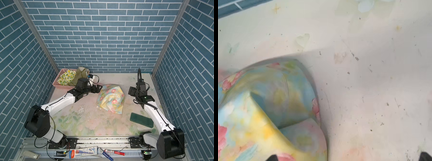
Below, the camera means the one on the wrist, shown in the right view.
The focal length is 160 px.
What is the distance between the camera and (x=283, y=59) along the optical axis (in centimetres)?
37.9

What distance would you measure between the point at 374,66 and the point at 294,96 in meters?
0.15

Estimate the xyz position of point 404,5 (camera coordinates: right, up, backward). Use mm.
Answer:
(173, 151, -321)

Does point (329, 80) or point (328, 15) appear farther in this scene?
point (328, 15)

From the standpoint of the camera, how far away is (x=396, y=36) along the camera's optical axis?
30.6cm

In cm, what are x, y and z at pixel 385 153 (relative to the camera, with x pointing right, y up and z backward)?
(9.6, -10.7, -25.1)

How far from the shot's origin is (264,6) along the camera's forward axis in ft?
1.51

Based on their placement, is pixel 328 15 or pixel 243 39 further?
pixel 243 39

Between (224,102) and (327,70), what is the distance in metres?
0.17

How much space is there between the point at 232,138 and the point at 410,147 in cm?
24.4

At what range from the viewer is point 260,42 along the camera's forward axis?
0.42m

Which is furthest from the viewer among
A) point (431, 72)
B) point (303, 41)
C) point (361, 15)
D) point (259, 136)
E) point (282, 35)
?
point (282, 35)

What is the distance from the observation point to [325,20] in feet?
1.24

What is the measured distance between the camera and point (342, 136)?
0.926 feet

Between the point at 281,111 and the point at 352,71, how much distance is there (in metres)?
0.14

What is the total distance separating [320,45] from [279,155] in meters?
0.22

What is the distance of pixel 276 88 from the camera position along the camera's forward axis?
254 mm

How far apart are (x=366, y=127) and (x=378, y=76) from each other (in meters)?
0.09

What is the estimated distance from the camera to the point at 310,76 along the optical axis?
13.41 inches

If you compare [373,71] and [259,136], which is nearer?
[259,136]

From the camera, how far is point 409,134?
0.25m

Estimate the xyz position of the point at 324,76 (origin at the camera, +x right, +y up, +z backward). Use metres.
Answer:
(0.002, 0.007, -0.330)

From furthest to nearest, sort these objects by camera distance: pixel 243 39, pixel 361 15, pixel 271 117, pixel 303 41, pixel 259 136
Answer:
pixel 243 39, pixel 303 41, pixel 361 15, pixel 271 117, pixel 259 136
